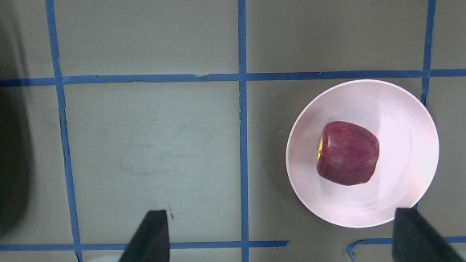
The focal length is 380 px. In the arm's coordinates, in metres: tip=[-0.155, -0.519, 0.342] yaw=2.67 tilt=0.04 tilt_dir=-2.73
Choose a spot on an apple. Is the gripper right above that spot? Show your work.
Apple: at (348, 150)
Going straight down, the gripper lands at: (259, 112)
Error right in the image: about 0.100 m
Error up in the image: about -0.034 m
Image right, in the arm's axes = (cos(yaw), sin(yaw)) = (cos(2.67), sin(2.67)) = (-0.891, 0.454)
Image up, in the arm's axes = (-sin(yaw), cos(yaw)) = (-0.454, -0.891)
Move = error right * image right + error up * image up = 0.100 * (-0.891, 0.454) + (-0.034) * (-0.454, -0.891) = (-0.074, 0.076) m
New position = tip + move = (-0.155, -0.519) + (-0.074, 0.076) = (-0.229, -0.443) m
Distance to move = sqrt((-0.074)^2 + 0.076^2) = 0.106 m
Lined up (within 0.02 m)? 0.106 >= 0.02, so no
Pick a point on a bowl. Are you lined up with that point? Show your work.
Bowl: at (378, 106)
Going straight down, the gripper lands at: (259, 112)
Error right in the image: about 0.156 m
Error up in the image: about 0.008 m
Image right, in the arm's axes = (cos(yaw), sin(yaw)) = (cos(2.67), sin(2.67)) = (-0.891, 0.454)
Image up, in the arm's axes = (-sin(yaw), cos(yaw)) = (-0.454, -0.891)
Move = error right * image right + error up * image up = 0.156 * (-0.891, 0.454) + 0.008 * (-0.454, -0.891) = (-0.143, 0.064) m
New position = tip + move = (-0.155, -0.519) + (-0.143, 0.064) = (-0.298, -0.455) m
Distance to move = sqrt((-0.143)^2 + 0.064^2) = 0.157 m
Lined up (within 0.02 m)? 0.157 >= 0.02, so no
